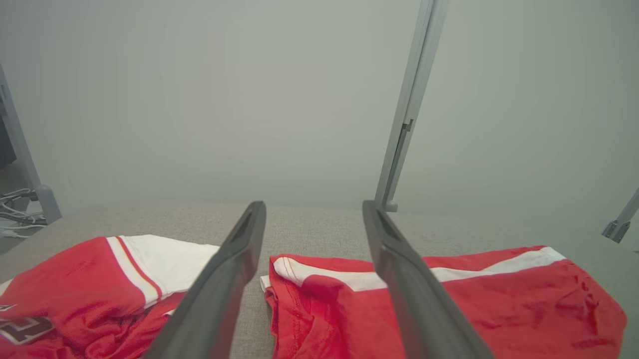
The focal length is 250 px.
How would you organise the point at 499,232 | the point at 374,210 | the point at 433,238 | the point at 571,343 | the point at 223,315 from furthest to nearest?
the point at 499,232 → the point at 433,238 → the point at 571,343 → the point at 374,210 → the point at 223,315

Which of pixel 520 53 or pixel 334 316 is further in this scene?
pixel 520 53

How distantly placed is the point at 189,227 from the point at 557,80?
3.242 ft

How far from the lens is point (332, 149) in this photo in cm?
69.8

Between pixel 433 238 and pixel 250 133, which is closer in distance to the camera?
pixel 433 238

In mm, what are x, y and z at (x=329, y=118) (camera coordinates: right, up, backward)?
(33, 146, -663)

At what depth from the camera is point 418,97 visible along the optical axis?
0.67 meters

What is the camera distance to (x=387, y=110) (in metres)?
0.67

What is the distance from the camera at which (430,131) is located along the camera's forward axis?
71.2 centimetres

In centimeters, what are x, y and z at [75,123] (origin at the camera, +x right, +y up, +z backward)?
(-60.4, 12.5, -59.8)

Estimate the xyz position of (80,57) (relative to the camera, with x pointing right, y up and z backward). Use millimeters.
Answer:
(-539, 266, -540)

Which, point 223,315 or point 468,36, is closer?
point 223,315

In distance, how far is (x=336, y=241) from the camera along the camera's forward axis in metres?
0.36

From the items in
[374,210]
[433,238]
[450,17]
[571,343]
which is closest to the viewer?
[374,210]

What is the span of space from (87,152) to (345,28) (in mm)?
729

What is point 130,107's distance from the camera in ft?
1.96

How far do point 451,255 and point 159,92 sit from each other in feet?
2.28

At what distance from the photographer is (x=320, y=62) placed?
0.60 meters

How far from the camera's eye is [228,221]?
391 mm

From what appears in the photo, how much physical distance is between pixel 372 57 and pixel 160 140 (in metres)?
0.58

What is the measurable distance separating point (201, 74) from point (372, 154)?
1.603ft

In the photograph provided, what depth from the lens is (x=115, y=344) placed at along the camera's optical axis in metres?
0.17

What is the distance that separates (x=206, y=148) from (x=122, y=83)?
0.791 ft
